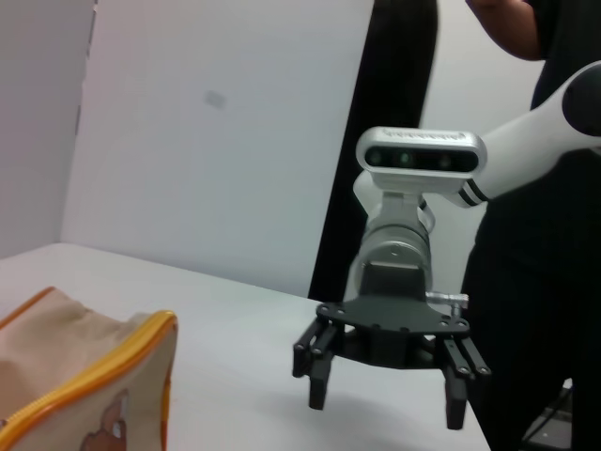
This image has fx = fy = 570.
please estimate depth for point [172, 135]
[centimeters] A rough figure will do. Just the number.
87
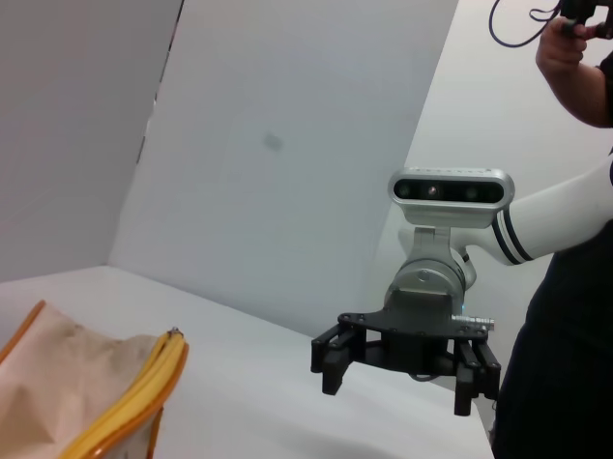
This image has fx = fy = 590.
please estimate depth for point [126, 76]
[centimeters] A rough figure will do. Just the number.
84
